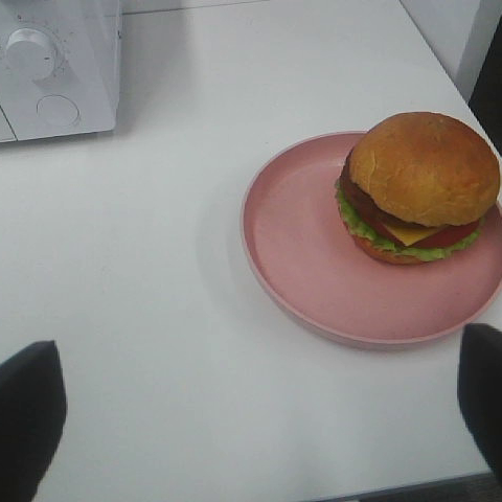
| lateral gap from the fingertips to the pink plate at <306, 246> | right: 5.0 centimetres |
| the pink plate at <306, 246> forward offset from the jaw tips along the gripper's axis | 28.9 centimetres |
